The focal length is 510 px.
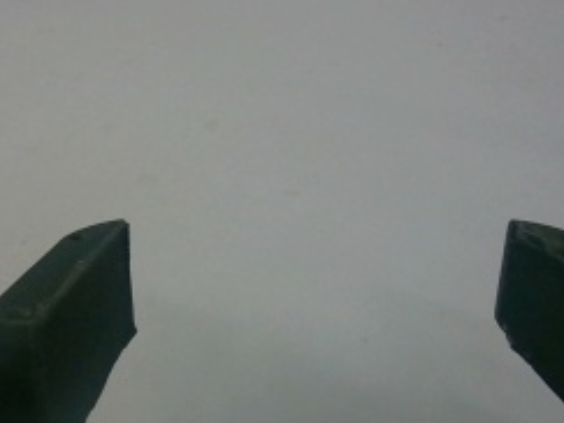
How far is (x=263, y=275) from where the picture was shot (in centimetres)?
16.7

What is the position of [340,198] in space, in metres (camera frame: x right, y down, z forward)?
(0.022, -0.005, 0.193)

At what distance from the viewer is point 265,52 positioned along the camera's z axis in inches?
11.04

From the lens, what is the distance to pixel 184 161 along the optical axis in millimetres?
213

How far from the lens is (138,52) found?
288 millimetres

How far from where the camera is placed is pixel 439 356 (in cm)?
14.4

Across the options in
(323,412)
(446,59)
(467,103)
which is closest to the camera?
(323,412)

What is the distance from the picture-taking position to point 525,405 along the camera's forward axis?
0.133 m

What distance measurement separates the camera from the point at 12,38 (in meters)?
0.313

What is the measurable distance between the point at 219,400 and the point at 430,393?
5.7 cm

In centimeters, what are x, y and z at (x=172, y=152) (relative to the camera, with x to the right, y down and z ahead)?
(-4.7, -2.6, 21.8)

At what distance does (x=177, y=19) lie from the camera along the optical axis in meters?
0.319

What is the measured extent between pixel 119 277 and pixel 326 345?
0.078m

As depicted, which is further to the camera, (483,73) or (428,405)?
(483,73)

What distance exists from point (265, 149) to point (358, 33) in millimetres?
119

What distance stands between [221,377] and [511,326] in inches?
3.17

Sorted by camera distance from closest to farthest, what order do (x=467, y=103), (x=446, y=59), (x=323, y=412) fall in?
(x=323, y=412) → (x=467, y=103) → (x=446, y=59)

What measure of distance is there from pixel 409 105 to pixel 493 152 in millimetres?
46

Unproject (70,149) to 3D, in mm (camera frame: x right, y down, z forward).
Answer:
(-94, -27, 222)

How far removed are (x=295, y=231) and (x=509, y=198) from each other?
81 millimetres

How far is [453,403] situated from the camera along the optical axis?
134 millimetres

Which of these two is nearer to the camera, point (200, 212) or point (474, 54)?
point (200, 212)

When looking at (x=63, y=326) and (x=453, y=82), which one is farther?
(x=453, y=82)
